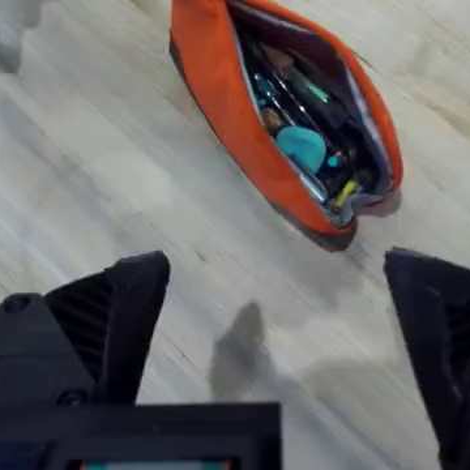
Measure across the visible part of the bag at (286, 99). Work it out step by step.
Physical span ~ 10.0 cm
Opposite edges: (225, 144), (350, 52)
Apparent span = sqrt((350 - 225)**2 + (144 - 52)**2) = 155 px
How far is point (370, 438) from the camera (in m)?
0.34
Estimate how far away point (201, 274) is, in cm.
37.4
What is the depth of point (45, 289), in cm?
38.5
